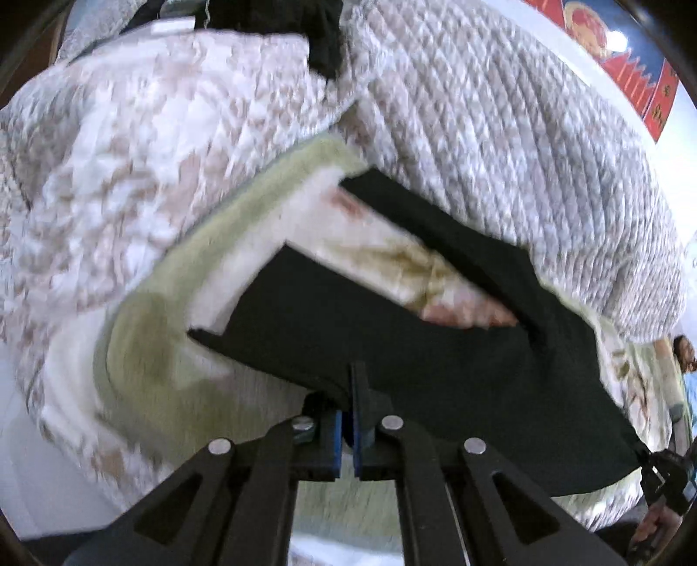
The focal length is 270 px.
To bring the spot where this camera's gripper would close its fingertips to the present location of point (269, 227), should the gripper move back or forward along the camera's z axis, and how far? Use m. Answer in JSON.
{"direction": "forward", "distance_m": 0.075}

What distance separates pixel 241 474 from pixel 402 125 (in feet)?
1.447

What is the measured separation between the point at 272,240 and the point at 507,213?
41.3cm

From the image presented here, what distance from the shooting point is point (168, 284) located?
0.143 metres

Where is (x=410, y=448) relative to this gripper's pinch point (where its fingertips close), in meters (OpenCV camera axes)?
(0.019, 0.009, -0.064)

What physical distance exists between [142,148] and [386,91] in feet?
1.158

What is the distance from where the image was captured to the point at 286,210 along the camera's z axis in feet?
0.740

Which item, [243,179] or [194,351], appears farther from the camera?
[243,179]

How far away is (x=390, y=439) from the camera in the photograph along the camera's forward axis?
0.073 m

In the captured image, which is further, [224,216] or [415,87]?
[415,87]

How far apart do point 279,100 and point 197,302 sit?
8.64 inches

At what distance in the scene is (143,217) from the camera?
0.138 meters

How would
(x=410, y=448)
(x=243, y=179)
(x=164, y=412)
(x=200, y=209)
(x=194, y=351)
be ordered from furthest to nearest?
(x=243, y=179) → (x=200, y=209) → (x=194, y=351) → (x=164, y=412) → (x=410, y=448)

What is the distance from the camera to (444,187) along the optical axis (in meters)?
0.395

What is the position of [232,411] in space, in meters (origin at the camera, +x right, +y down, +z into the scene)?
(-0.061, 0.062, 0.126)

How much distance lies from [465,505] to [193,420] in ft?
0.421

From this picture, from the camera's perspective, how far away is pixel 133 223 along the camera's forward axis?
135 millimetres

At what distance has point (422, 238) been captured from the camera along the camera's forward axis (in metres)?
0.298

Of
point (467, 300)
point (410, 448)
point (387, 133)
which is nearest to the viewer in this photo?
point (410, 448)

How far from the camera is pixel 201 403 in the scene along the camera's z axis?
0.120 metres

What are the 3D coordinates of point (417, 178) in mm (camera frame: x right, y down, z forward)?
(118, -195, 395)

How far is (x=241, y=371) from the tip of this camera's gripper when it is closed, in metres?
0.060

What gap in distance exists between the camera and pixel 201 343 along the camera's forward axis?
13.3cm

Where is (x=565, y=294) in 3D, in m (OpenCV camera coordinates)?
(0.459, -0.005, 0.414)

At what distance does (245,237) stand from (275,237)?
0.083 ft

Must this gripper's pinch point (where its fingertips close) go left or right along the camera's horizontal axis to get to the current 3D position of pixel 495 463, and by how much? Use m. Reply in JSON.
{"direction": "right", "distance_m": 0.044}

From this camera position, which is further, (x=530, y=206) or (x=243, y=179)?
(x=530, y=206)
